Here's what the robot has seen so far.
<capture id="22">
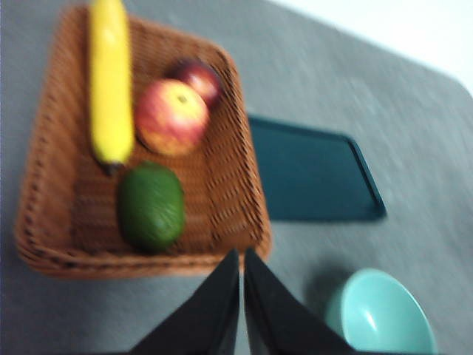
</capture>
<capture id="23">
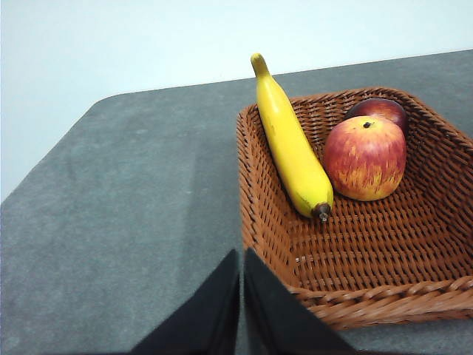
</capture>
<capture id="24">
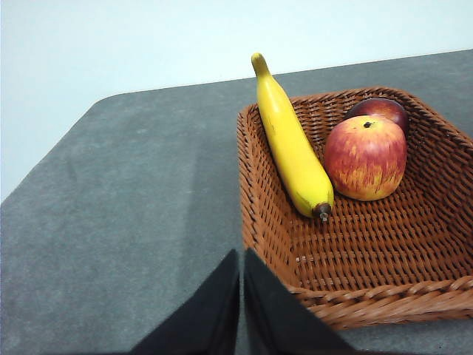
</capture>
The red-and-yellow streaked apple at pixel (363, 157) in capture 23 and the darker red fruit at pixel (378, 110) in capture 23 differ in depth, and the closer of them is the red-and-yellow streaked apple.
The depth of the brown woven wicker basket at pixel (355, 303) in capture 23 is 0.170 meters.
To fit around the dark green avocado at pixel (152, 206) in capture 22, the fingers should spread 0.056 meters.
